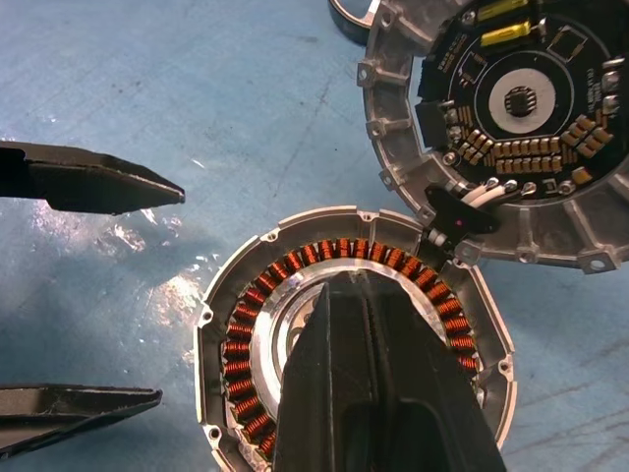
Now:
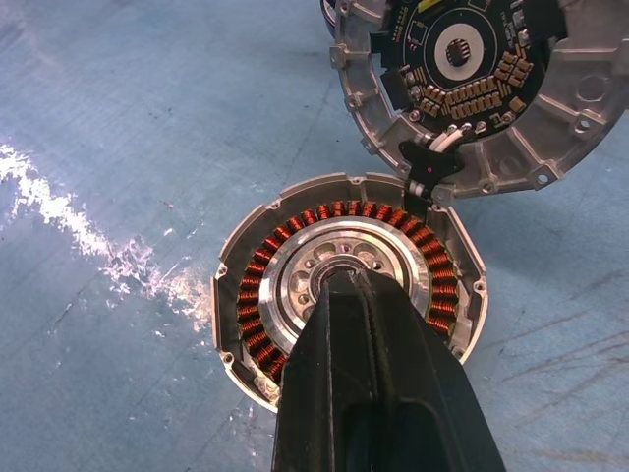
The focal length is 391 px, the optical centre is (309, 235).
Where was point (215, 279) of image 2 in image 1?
[199, 328]
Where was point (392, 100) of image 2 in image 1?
[424, 136]
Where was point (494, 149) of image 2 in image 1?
[542, 218]
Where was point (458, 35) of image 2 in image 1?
[525, 83]
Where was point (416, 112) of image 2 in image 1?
[451, 155]
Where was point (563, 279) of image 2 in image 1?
[572, 342]
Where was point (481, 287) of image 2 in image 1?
[506, 367]
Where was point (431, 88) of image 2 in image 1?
[477, 133]
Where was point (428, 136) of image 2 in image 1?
[462, 185]
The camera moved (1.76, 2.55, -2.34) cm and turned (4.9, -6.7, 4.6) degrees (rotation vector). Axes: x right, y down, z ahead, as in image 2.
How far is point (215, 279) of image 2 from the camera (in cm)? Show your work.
In image 1: (199, 328)
Lens distortion: small
Without the rotation = (199, 328) rotated by (-4.9, 6.7, -4.6) degrees = (254, 368)
Parallax in y = 368 − 279 = 89 px
Pixels from centre = 368 − 235 = 133 px
Depth = (focal length × move down − pixels from centre × move ahead) / parallax = (391 × 2.55 − 133 × (-2.34)) / 89 = (997.05 − (-311.22)) / 89 = 1308.27 / 89 = 14.7 cm
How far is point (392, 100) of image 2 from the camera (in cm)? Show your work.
In image 1: (424, 136)
Lens distortion: small
Without the rotation = (424, 136) rotated by (-4.9, 6.7, -4.6) degrees = (466, 157)
Parallax in x = 466 − 392 = 74 px
Pixels from centre = 466 − 309 = 157 px
Depth = (focal length × move right − pixels from centre × move ahead) / parallax = (391 × 1.76 − 157 × (-2.34)) / 74 = (688.16 − (-367.38)) / 74 = 1055.54 / 74 = 14.3 cm
